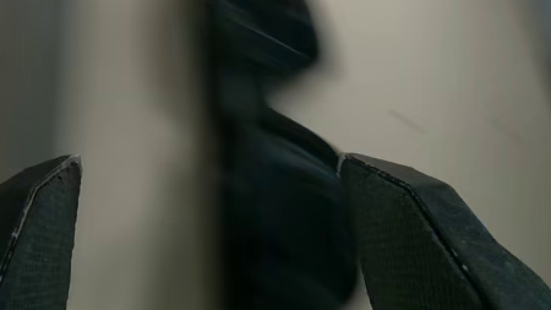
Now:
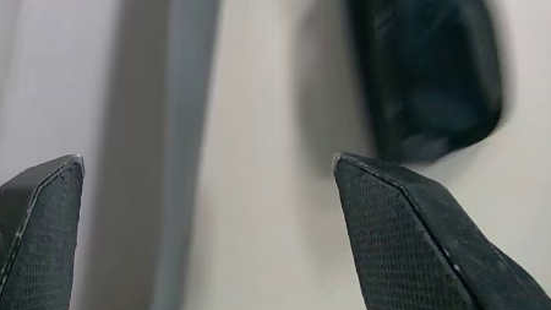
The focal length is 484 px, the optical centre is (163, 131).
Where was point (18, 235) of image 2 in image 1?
on the gripper
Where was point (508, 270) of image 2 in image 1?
on the gripper
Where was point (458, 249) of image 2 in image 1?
on the gripper
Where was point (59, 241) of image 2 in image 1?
on the gripper
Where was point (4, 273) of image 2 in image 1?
on the gripper
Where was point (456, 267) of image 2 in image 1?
on the gripper
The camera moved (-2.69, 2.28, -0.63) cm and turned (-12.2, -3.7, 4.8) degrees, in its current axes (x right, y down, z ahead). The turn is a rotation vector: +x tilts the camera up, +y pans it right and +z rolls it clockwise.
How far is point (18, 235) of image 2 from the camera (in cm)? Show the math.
In image 1: it moves with the camera, so can't triangulate
Depth ≈ 6.8 cm
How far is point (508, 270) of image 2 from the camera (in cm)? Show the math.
In image 1: it moves with the camera, so can't triangulate
Depth ≈ 6.2 cm
